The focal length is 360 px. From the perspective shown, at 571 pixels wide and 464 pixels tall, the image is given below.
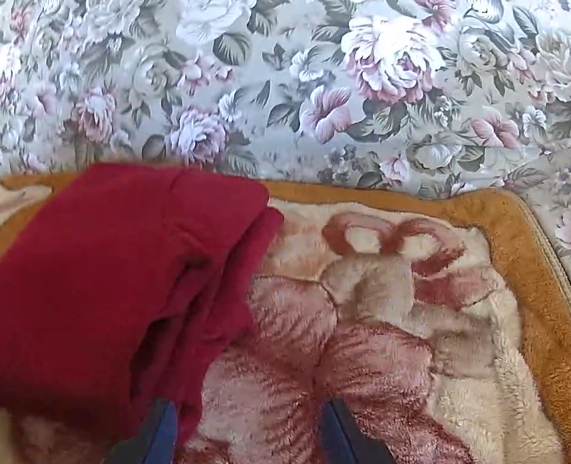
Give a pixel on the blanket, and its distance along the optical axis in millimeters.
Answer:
(545, 324), 216 millimeters

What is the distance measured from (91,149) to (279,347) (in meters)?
0.39

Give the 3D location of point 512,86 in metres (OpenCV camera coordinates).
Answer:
(0.273, -0.193, 0.349)

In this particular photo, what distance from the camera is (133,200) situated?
0.26m

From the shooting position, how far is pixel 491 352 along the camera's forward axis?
21.3cm

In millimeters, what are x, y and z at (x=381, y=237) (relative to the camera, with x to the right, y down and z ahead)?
(86, 3, 318)

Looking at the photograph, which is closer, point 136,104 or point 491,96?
point 491,96

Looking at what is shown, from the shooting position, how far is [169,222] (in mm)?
234

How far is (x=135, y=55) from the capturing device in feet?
1.32

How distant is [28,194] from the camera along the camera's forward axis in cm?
40.7

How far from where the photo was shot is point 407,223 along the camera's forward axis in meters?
0.34

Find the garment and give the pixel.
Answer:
[101,295]

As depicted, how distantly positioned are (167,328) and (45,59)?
50.0 cm

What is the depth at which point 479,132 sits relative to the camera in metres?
0.36

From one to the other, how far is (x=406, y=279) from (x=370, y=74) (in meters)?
0.24

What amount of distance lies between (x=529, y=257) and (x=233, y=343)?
0.26 m

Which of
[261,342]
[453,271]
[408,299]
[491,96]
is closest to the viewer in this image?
[261,342]

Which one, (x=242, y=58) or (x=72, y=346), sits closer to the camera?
(x=72, y=346)

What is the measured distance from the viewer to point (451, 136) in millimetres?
372
